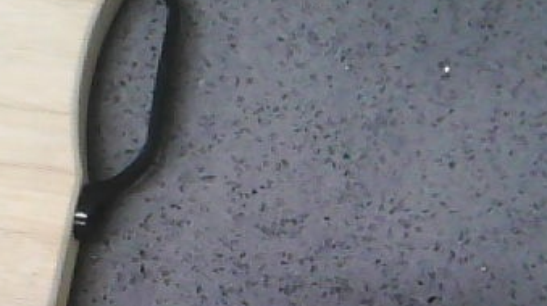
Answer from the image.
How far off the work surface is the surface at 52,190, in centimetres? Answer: 1.8 cm
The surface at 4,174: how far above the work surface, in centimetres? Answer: 1.8 cm
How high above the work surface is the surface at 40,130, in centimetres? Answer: 1.8 cm
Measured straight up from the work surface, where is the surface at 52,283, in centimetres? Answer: 1.9 cm
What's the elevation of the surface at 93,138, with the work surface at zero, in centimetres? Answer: 0.0 cm
